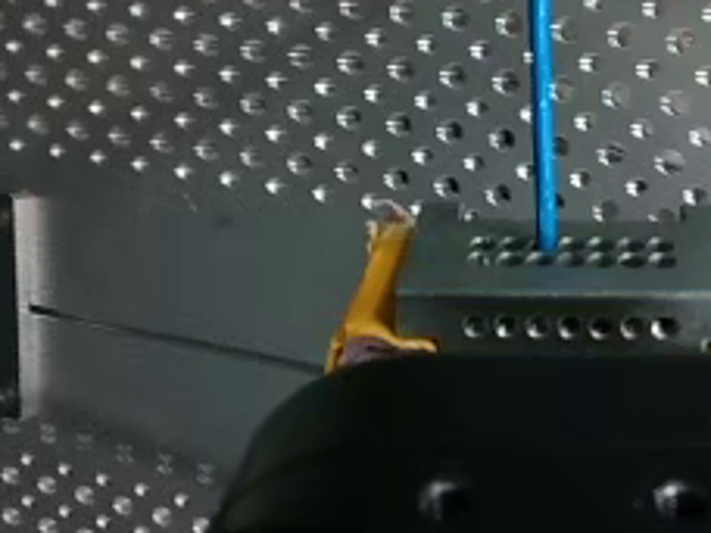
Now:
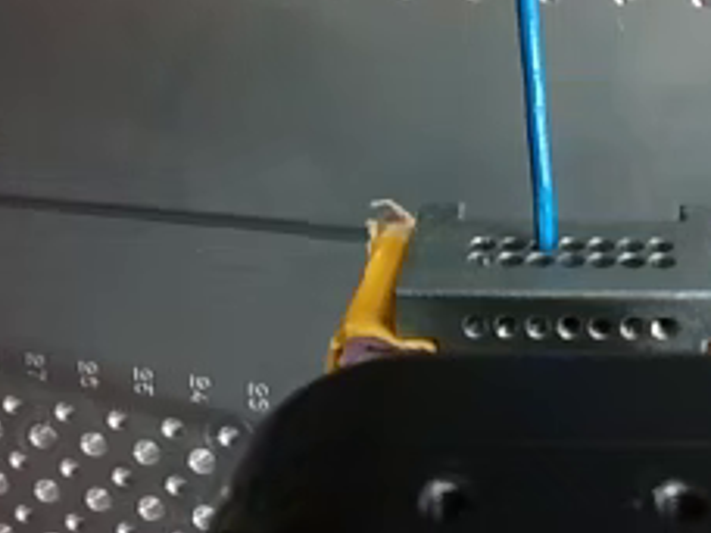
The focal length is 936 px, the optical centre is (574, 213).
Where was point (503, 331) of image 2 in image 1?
moved
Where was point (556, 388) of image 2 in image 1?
on the gripper
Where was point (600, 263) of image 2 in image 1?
on the gripper
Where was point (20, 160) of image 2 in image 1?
[254, 325]
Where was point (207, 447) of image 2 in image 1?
out of view
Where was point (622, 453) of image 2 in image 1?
on the gripper
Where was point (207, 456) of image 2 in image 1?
out of view
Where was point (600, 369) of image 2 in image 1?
on the gripper
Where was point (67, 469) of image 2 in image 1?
out of view
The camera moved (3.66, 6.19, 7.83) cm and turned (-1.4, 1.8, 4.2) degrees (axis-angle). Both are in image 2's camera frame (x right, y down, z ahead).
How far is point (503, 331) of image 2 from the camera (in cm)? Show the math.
In image 1: it moved, so can't triangulate
Depth ≈ 11.5 cm
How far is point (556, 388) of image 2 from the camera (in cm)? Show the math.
In image 1: it moves with the camera, so can't triangulate
Depth ≈ 8.4 cm
